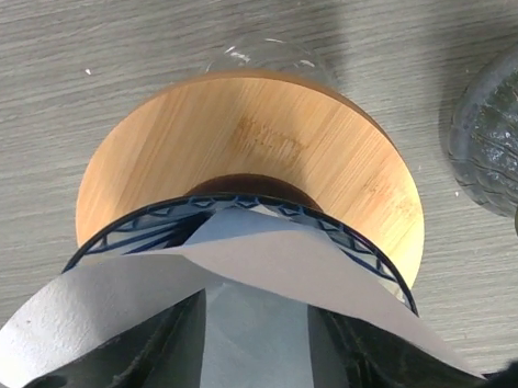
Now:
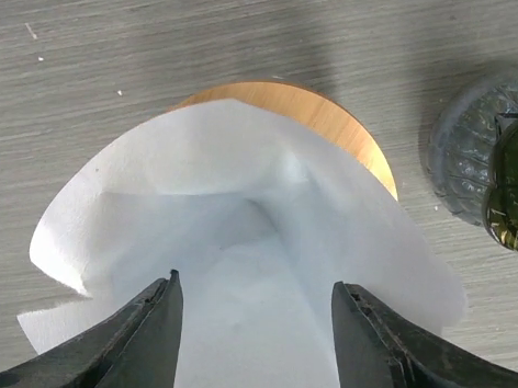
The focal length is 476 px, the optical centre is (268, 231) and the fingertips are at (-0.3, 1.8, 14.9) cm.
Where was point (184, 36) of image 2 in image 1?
[159, 2]
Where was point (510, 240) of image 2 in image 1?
out of view
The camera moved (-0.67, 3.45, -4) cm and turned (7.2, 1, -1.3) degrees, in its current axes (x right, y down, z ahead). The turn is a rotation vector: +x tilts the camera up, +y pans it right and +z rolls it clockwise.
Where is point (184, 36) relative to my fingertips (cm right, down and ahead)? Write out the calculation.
Same point in image 1: (159, 2)
Lens distortion: small
Corrected for the turn = (159, 2) rotated by (-7.2, -1, 1.3) degrees = (160, 69)
Disparity in y = 69 - 36 = 33 px
Pixels from centre = 69 - 231 = -162 px
Depth = (focal length × move down - pixels from centre × move ahead) / disparity = (476 × 3.45 - (-162) × (-4)) / 33 = (1642.2 - 648) / 33 = 994.2 / 33 = 30.1 cm
Right of the camera = (x - centre x) × depth / focal length = (184 - 268) × 30.1 / 476 = -5.3 cm
Down from the camera = (y - centre y) × depth / focal length = (36 - 231) × 30.1 / 476 = -12.3 cm
Offset = (right, down, depth) - fingertips = (-5.3, -12.3, 30.1) - (-0.3, 1.8, 14.9) = (-5.0, -14.1, 15.2) cm
Would the fingertips close on that exact spot? no
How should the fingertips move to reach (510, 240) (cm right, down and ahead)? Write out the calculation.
Same point in image 1: out of view, so can't triangulate
Depth by eye ≈ 25.0 cm
Right of the camera = (x - centre x) × depth / focal length = (510 - 268) × 25.0 / 476 = 12.7 cm
Down from the camera = (y - centre y) × depth / focal length = (240 - 231) × 25.0 / 476 = 0.5 cm
Offset = (right, down, depth) - fingertips = (12.7, 0.5, 25.0) - (-0.3, 1.8, 14.9) = (13.0, -1.3, 10.1) cm
Would the fingertips close on that exact spot? no
